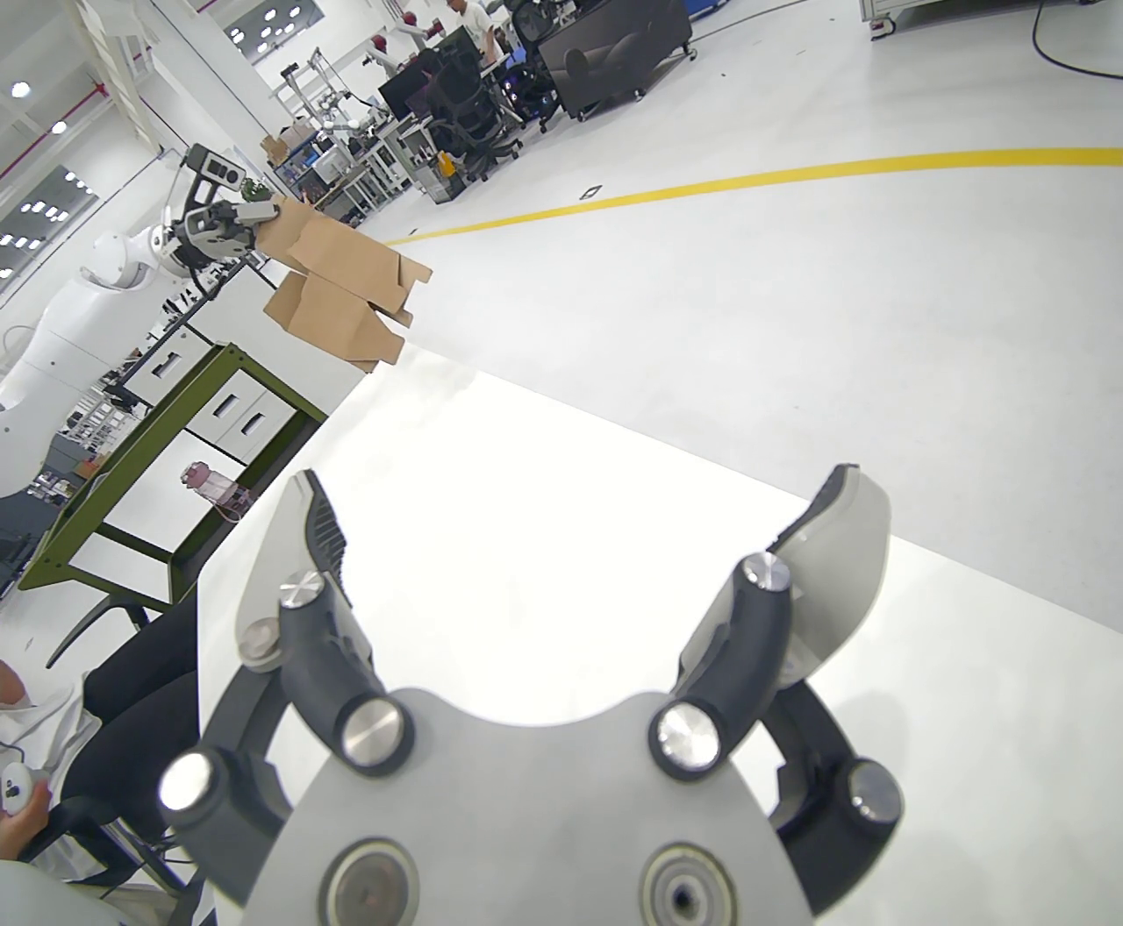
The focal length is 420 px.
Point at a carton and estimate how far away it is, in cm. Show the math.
Pixel: (348, 281)
Opposite edges: (303, 339), (359, 232)
Size in the image = sqrt((359 - 303)^2 + (339 - 232)^2) = 121 px
Real size: about 15.4 cm
Depth = focal length * real size / size in the image = 420 * 15.4 / 121 = 53.5 cm
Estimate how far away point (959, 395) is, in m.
0.821
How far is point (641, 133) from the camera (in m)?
2.557
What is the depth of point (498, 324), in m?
2.026
